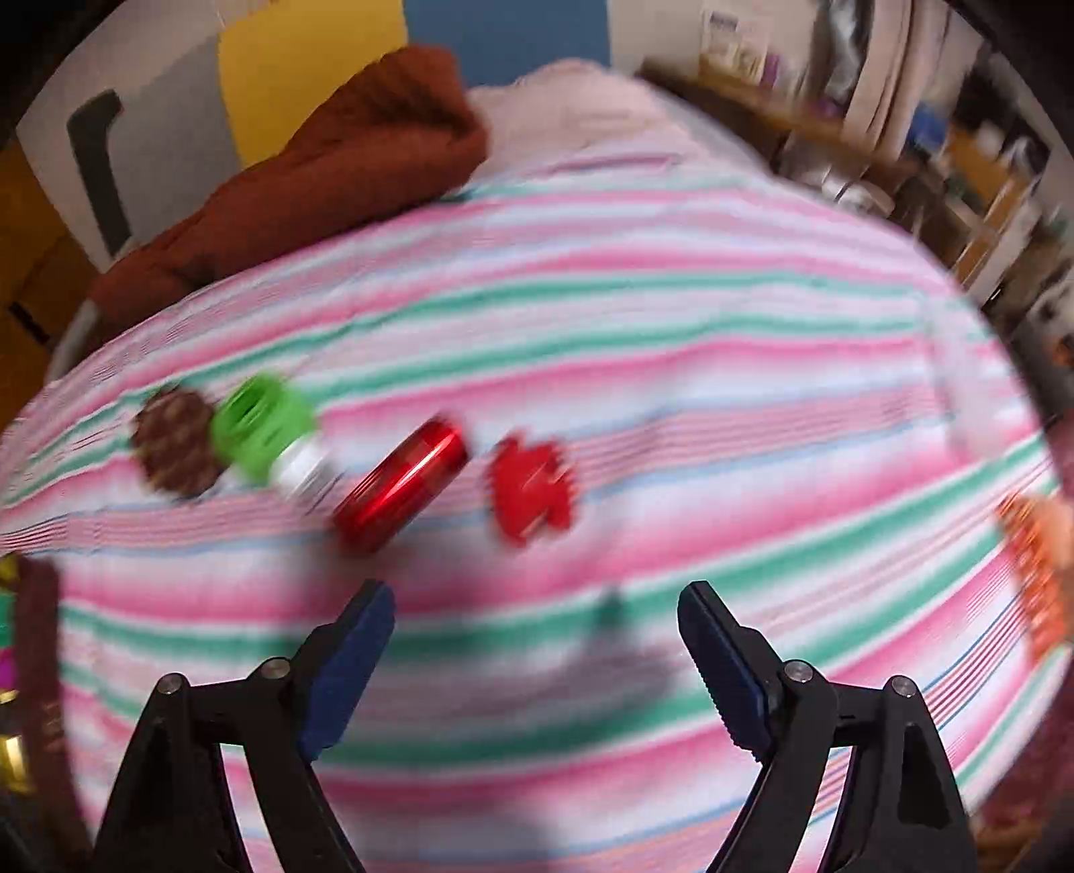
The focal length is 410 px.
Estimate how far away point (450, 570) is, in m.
0.165
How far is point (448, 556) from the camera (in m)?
0.167
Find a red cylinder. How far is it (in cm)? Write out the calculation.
Position in the image: (404, 483)
Edge pixels: (380, 463), (423, 508)
Size in pixels = √((423 − 380)² + (508 − 463)²) = 62 px
True size ≈ 2.6 cm
Depth = focal length × true size / size in pixels = 410 × 2.6 / 62 = 17.2 cm
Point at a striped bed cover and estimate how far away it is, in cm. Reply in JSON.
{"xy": [721, 344], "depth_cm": 21.0}
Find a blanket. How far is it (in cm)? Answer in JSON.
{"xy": [397, 138], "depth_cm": 23.6}
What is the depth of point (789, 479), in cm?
17.5
